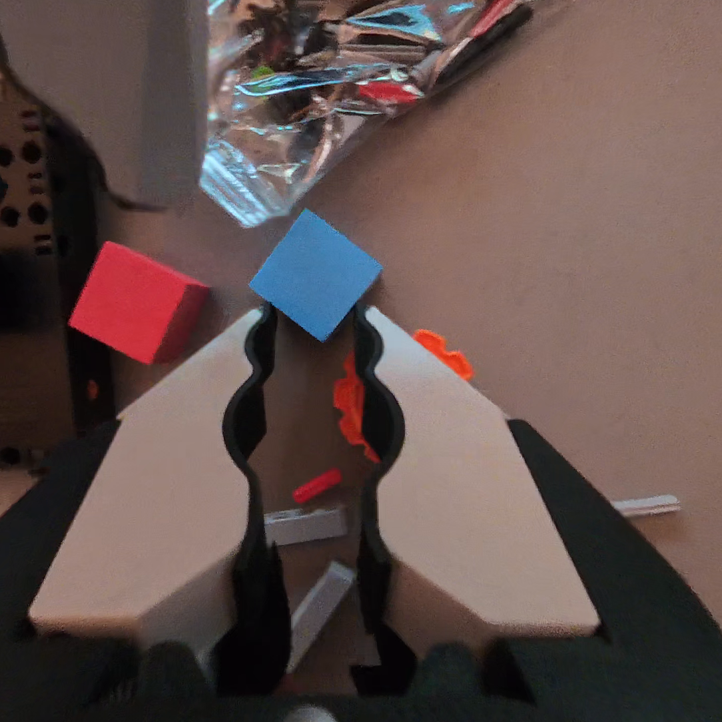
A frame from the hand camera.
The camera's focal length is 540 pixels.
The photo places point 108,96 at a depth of 6 cm.
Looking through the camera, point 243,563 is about 7 cm away.
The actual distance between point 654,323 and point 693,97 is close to 6 cm.
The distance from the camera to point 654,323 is 16 cm.
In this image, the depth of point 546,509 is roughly 8 cm.
